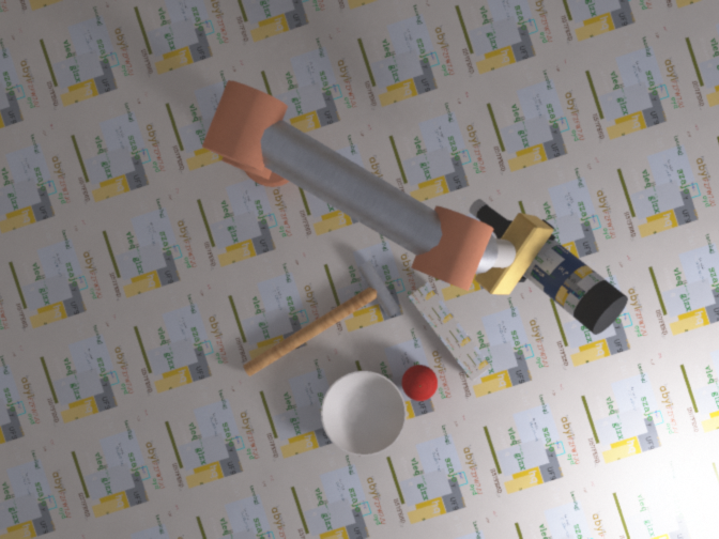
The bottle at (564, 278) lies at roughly 1.17 m from the camera.
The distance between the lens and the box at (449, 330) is 1.39 m.
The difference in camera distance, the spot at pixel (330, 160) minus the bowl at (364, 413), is -0.46 m.
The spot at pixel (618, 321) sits 1.41 m from the camera.
